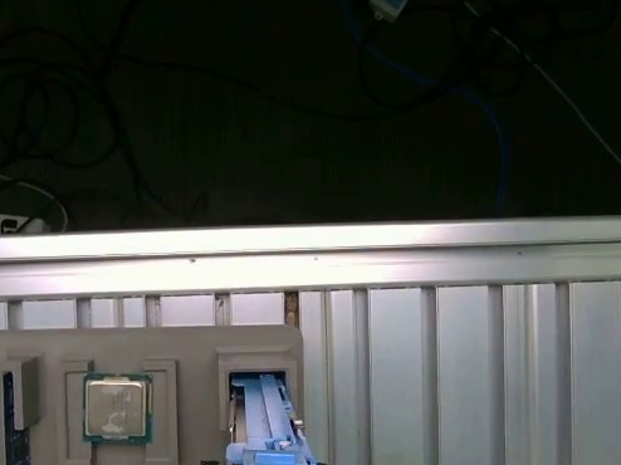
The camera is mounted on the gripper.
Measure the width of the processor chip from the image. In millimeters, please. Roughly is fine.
about 35 mm

